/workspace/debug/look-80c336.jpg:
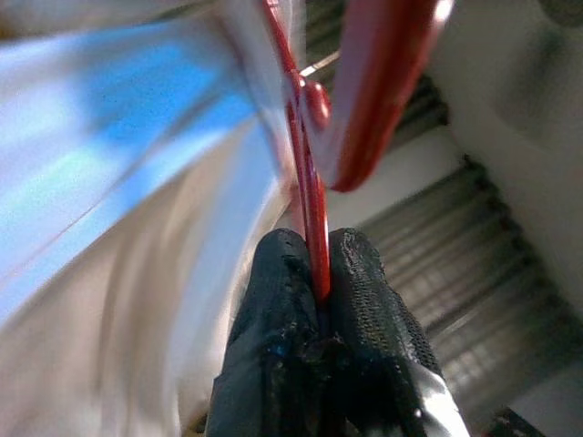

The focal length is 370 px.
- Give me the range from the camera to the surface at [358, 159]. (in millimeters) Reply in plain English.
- Along the camera's viewing axis, the surface at [358, 159] is 59 millimetres out.
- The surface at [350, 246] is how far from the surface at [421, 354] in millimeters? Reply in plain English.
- The estimated distance from the surface at [350, 246] to the surface at [421, 354] is 26 millimetres.
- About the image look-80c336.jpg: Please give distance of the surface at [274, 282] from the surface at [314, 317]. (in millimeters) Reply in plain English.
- The surface at [314, 317] lies at a distance from the surface at [274, 282] of about 10 millimetres.
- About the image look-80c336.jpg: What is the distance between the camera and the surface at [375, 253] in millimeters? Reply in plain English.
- The camera sees the surface at [375, 253] at a depth of 81 millimetres.
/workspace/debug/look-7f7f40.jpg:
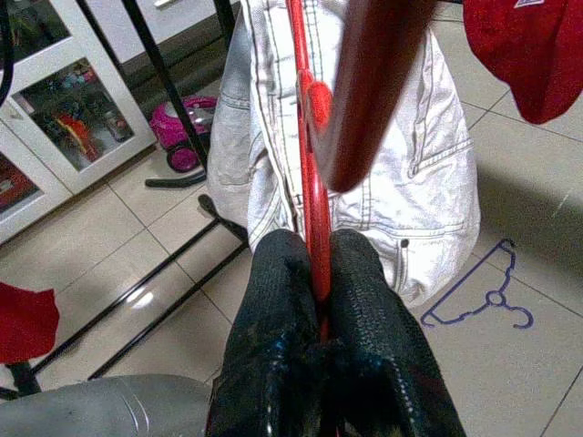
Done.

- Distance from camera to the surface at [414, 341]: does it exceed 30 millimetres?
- Yes.
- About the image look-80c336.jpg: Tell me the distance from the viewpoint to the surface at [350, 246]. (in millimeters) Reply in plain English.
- The distance from the camera to the surface at [350, 246] comes out to 79 millimetres.
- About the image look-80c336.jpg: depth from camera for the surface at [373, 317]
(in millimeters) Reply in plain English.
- From where the picture was taken, the surface at [373, 317] is about 62 millimetres away.
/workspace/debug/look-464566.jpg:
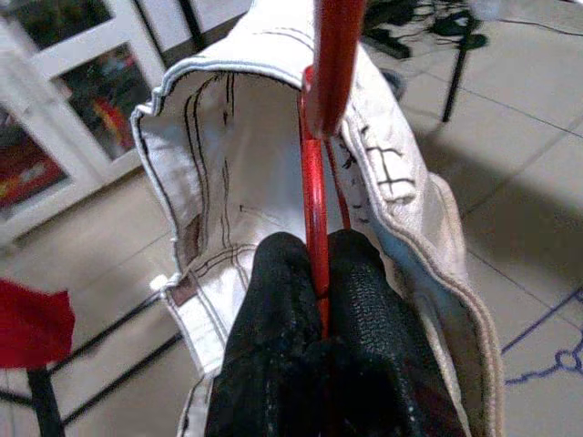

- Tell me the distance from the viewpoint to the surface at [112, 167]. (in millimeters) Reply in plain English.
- Seen from the camera, the surface at [112, 167] lies at a depth of 1227 millimetres.
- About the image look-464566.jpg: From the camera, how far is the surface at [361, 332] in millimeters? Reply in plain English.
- The depth of the surface at [361, 332] is 62 millimetres.
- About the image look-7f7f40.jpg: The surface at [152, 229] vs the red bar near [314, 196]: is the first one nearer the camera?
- No.
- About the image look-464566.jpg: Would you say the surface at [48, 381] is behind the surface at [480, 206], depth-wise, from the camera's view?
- No.
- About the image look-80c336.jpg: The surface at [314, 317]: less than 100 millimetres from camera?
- Yes.
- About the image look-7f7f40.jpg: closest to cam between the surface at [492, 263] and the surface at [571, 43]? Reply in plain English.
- Checking the surface at [492, 263] against the surface at [571, 43], the one with less depth is the surface at [571, 43].
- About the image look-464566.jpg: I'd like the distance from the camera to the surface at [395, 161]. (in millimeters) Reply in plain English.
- The camera is separated from the surface at [395, 161] by 88 millimetres.
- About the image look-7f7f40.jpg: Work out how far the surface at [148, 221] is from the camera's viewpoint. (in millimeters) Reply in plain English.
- The surface at [148, 221] has a depth from the camera of 1198 millimetres.
